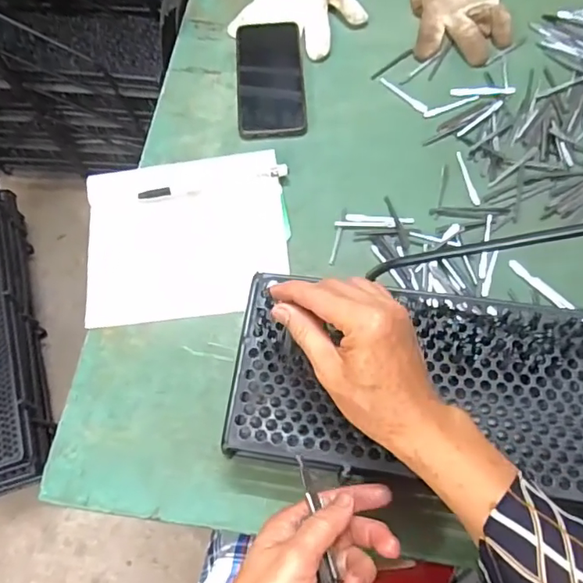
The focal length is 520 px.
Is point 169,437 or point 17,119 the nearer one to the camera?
point 169,437

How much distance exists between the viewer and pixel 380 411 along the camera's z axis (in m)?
0.31

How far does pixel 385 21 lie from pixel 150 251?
1.341ft

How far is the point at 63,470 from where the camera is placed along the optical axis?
436mm

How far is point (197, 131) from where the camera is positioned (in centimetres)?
58.9

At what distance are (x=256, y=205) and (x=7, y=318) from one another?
25.11 inches

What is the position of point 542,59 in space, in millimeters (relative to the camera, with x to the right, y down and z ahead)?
(294, -272, 608)

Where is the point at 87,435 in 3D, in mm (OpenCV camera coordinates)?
(-176, 124, 448)

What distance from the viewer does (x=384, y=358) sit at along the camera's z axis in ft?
0.99

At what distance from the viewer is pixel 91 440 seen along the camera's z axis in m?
0.45

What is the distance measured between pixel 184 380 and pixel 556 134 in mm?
467

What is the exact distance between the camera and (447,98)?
59.1cm

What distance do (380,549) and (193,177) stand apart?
39.4 cm

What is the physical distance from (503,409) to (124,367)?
31.7 cm

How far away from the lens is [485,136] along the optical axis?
0.56 meters

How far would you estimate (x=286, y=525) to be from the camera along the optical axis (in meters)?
0.33

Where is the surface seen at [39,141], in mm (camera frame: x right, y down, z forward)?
(-589, -352, 1216)

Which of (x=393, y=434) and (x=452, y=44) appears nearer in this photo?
(x=393, y=434)

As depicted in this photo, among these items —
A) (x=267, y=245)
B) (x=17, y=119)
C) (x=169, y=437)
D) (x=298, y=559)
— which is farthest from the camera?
(x=17, y=119)

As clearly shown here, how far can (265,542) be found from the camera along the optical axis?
0.32 meters

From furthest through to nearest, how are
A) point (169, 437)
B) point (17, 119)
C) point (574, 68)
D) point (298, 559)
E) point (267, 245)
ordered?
1. point (17, 119)
2. point (574, 68)
3. point (267, 245)
4. point (169, 437)
5. point (298, 559)

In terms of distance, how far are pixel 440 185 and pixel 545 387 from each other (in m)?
0.24

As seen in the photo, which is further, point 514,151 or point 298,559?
point 514,151
